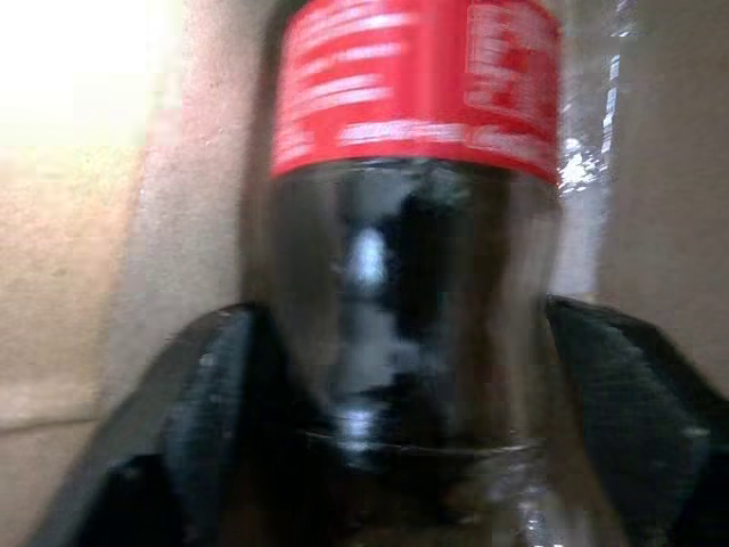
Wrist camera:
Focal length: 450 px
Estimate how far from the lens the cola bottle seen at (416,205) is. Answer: 3.0 inches
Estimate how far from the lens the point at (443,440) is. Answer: 3.1 inches
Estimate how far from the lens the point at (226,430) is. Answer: 3.0 inches
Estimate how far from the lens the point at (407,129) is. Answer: 3.0 inches
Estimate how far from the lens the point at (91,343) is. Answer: 3.1 inches
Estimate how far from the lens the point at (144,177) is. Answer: 3.5 inches
